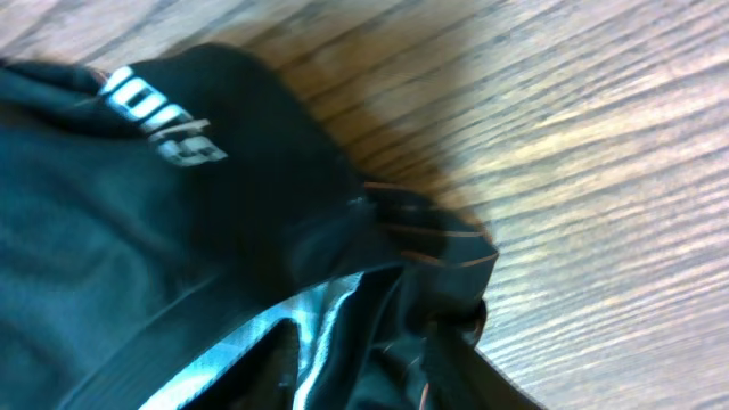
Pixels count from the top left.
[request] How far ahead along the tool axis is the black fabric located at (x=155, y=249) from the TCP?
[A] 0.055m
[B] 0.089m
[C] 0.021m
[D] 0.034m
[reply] C
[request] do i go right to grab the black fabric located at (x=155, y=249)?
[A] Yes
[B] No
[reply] B
